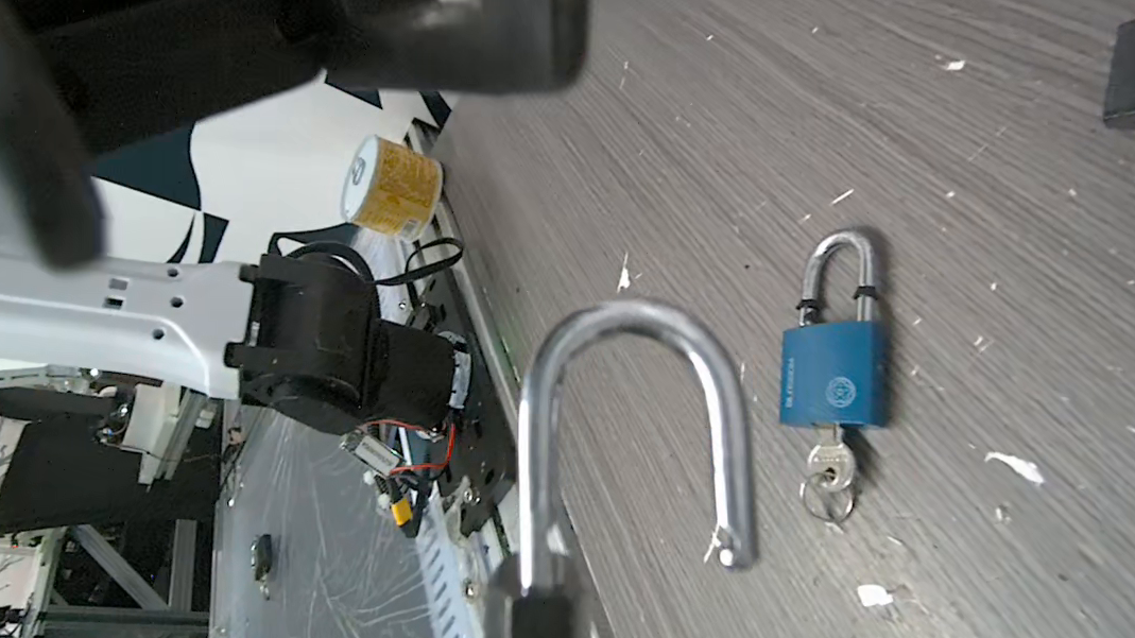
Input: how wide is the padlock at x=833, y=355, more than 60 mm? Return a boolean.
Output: False
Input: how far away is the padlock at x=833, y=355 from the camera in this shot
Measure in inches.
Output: Maybe 10.1 in.
